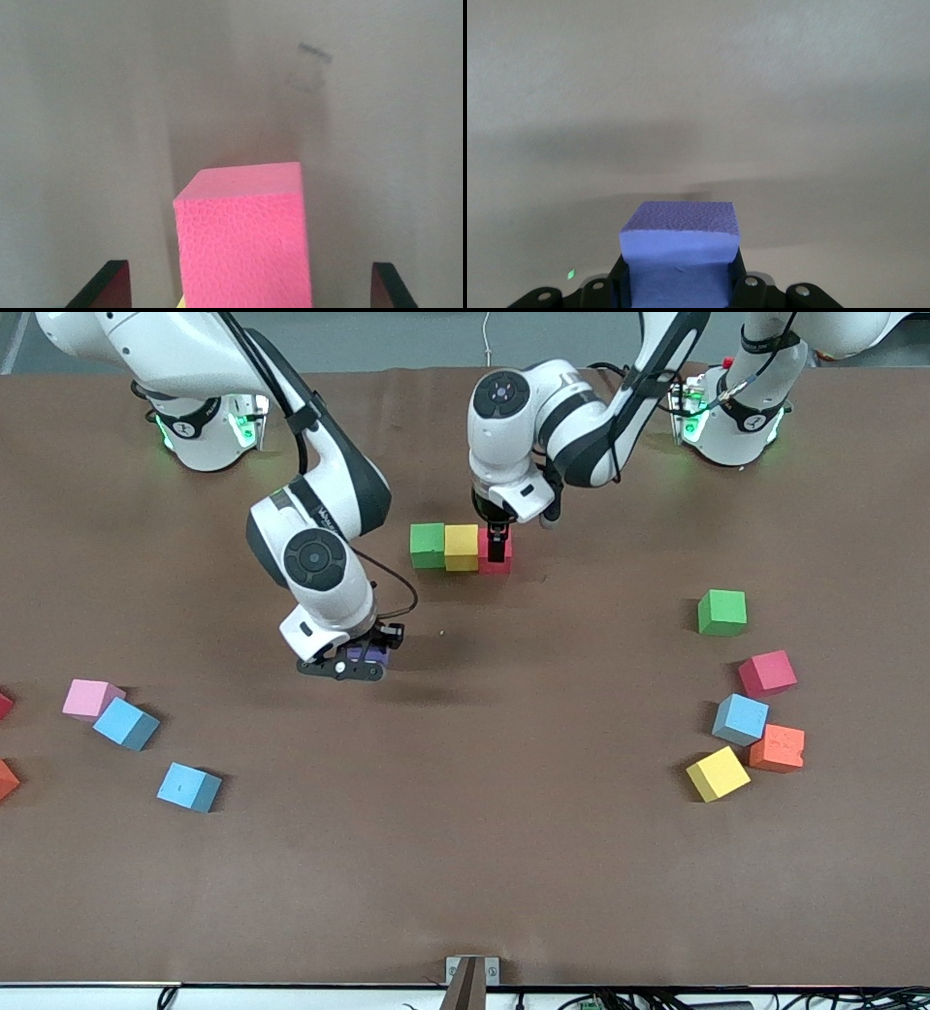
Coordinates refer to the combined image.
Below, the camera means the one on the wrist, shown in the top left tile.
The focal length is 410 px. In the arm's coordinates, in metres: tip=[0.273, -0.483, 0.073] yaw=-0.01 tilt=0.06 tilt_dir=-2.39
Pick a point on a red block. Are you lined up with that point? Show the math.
Red block: at (244, 238)
Spot straight below the gripper: (255, 268)
Gap right in the image ≈ -0.004 m
Gap up in the image ≈ 0.014 m
Image right, in the arm's axes = (cos(yaw), sin(yaw)) = (cos(-0.01), sin(-0.01)) = (1.000, -0.010)
Image up, in the arm's axes = (-sin(yaw), cos(yaw)) = (0.010, 1.000)
Move = gap right · image right + gap up · image up = -0.004 · (1.000, -0.010) + 0.014 · (0.010, 1.000) = (-0.004, 0.014) m
Goal = tip + move = (0.273, -0.483) + (-0.004, 0.014) = (0.269, -0.469) m
Distance to move = √((-0.004)² + 0.014²) = 0.015 m
Lined up (within 0.02 m)? 0.015 < 0.02, so yes
